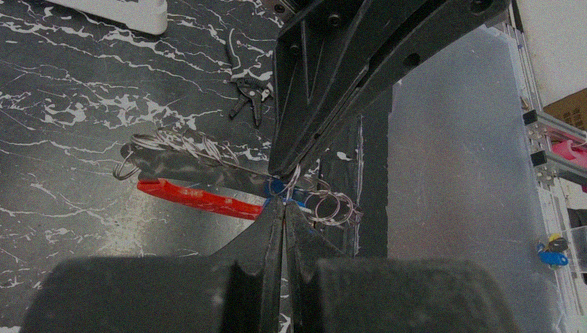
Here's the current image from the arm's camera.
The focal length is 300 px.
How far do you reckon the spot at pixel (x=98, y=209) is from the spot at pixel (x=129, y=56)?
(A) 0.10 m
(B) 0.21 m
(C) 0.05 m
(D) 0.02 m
B
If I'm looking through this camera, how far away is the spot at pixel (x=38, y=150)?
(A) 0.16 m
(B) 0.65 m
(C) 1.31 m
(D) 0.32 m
D
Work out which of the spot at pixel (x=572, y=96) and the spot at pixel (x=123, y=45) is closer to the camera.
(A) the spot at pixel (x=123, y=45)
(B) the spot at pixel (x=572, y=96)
A
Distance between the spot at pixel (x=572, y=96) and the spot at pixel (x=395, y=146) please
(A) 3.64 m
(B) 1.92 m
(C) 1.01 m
B
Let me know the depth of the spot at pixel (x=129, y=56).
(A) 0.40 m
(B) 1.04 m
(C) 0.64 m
A
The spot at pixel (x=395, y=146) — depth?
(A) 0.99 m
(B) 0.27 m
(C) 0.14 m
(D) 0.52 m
D
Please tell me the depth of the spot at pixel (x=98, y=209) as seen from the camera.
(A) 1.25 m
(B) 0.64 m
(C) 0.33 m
C
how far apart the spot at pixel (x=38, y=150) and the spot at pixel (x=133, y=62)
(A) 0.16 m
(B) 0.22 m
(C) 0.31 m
A
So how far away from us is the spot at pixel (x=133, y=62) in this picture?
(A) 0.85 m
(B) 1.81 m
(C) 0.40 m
C
